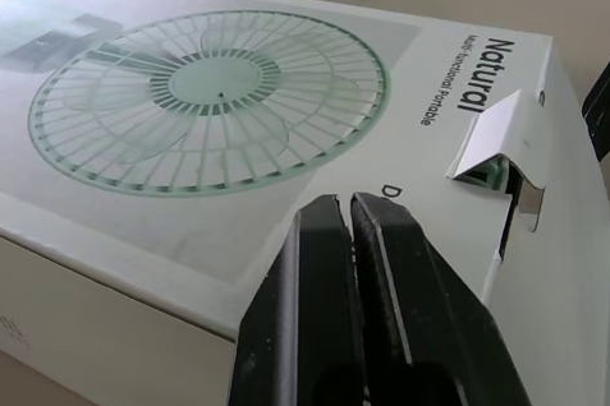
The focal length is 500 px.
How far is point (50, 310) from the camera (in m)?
0.13
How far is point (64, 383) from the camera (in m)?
0.16
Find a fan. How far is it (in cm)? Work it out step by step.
Location: (212, 102)
Endpoints: (30, 126), (387, 81)
Span in the image = sqrt((387 - 30)^2 + (126 - 81)^2) = 360 px
Real span: about 10.5 cm
Depth = focal length * real span / span in the image = 500 * 10.5 / 360 = 14.6 cm
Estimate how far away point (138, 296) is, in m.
0.10
